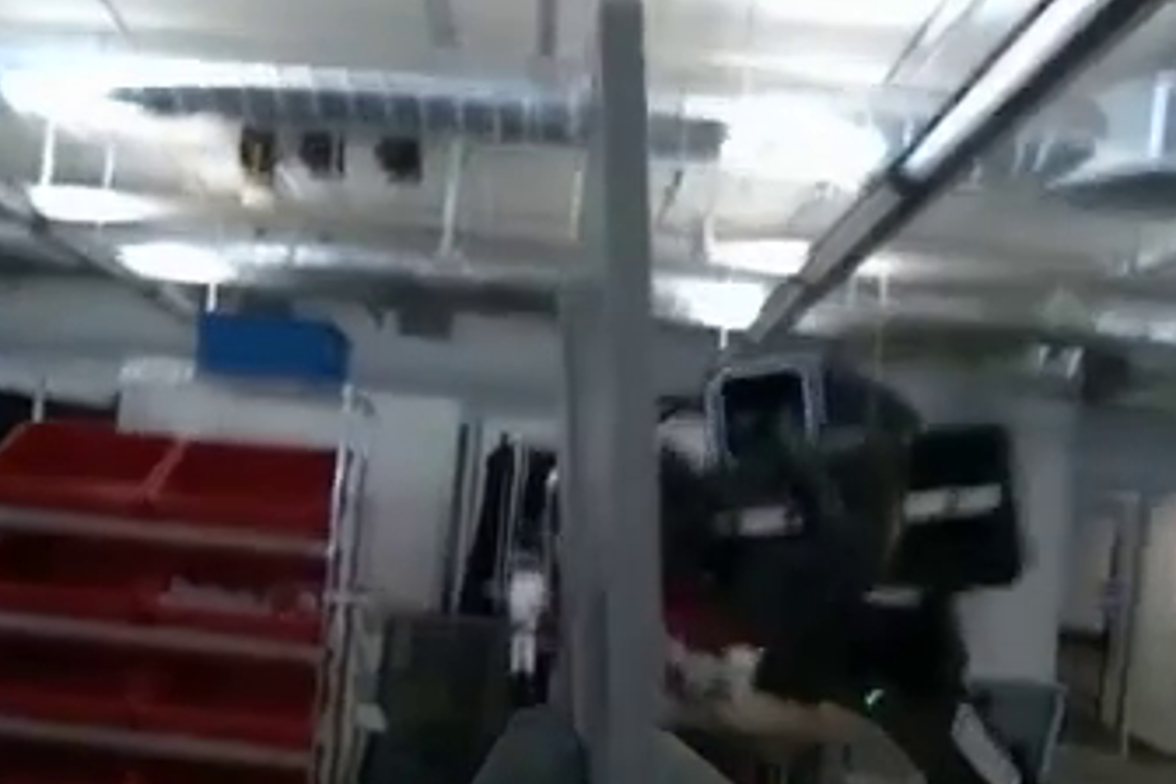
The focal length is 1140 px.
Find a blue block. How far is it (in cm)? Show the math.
Position in the image: (288, 351)
Opposite edges: (196, 341), (349, 355)
Span in pixels = sqrt((349 - 196)**2 + (355 - 341)**2) = 154 px
Real span ~ 47.1 cm
Distance = focal length * real span / span in pixels = 1140 * 47.1 / 154 = 348.7 cm
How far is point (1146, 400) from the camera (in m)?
5.467
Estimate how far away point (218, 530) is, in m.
3.432
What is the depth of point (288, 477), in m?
3.515
